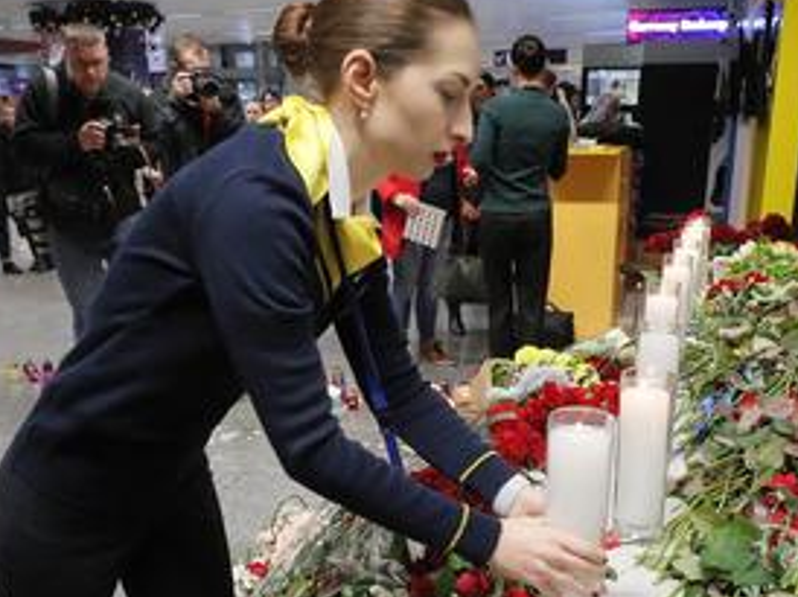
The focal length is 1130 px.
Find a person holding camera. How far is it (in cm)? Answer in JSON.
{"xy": [85, 158], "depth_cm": 436.1}
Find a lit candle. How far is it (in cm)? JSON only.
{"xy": [642, 455], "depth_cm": 170.6}
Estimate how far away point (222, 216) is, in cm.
134.9
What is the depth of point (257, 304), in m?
1.344
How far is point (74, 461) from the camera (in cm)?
161.7
